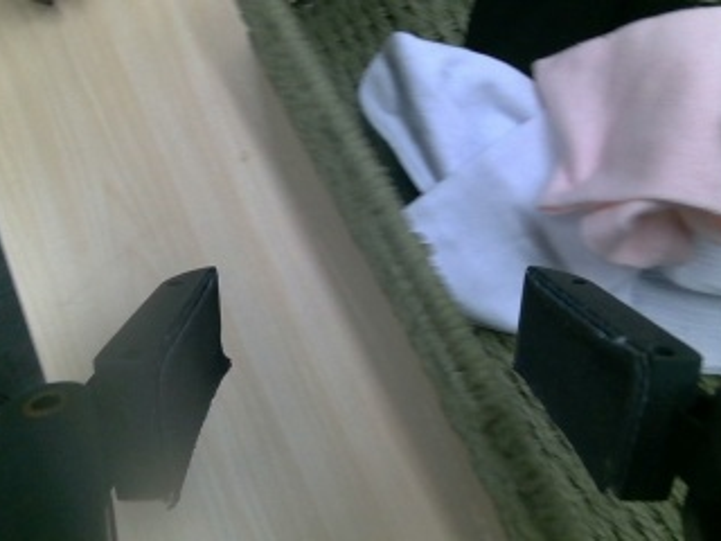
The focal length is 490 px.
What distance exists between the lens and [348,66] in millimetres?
268

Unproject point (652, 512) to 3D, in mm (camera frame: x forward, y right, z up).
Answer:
(220, 126, -105)

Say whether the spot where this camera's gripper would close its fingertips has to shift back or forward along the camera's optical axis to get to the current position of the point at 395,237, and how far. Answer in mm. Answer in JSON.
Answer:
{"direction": "forward", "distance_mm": 22}

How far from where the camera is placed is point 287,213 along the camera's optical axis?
0.856 feet

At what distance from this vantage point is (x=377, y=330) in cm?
24.7

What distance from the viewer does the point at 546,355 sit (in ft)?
0.312

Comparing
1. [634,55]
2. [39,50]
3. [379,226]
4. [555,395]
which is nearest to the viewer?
[555,395]

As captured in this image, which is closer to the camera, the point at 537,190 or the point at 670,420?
the point at 670,420

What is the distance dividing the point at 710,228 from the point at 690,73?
5.5 centimetres

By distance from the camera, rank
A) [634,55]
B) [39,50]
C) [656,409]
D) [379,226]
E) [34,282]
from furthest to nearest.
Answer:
[39,50], [34,282], [634,55], [379,226], [656,409]

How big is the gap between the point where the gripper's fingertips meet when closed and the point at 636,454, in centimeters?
5.8

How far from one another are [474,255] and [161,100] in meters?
0.200

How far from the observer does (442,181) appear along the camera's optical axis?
0.738 ft

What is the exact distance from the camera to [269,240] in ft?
0.850

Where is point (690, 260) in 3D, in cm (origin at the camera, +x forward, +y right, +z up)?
(21.6, 13.9, 0.4)

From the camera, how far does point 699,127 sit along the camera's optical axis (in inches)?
6.77

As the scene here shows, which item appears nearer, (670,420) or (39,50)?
(670,420)

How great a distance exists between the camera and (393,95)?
0.240 m

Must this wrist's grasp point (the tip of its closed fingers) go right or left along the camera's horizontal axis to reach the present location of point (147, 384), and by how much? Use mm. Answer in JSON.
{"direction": "left", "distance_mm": 31}

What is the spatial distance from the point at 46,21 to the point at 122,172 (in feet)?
0.401

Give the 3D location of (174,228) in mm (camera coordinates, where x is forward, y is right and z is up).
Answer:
(264, -103, 23)

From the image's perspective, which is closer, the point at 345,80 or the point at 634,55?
the point at 634,55

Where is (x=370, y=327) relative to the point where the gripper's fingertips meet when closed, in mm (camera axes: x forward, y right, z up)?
(135, 4, -20)

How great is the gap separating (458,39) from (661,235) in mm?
148

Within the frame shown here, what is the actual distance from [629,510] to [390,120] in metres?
0.206

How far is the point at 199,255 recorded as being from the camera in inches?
10.25

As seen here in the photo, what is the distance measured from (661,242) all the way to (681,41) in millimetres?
72
